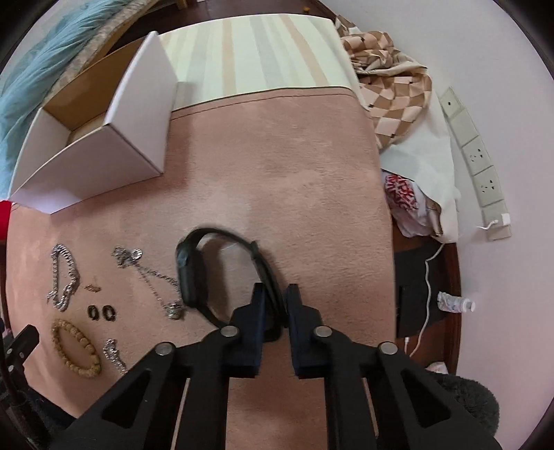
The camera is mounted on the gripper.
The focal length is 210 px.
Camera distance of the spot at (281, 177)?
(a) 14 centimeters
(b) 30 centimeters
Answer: (a) 14 centimeters
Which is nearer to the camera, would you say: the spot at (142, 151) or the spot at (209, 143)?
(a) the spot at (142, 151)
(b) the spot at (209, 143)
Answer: (a) the spot at (142, 151)
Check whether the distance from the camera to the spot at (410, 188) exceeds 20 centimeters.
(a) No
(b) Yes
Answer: (b) Yes
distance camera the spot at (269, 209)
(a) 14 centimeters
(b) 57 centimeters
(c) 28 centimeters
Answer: (a) 14 centimeters
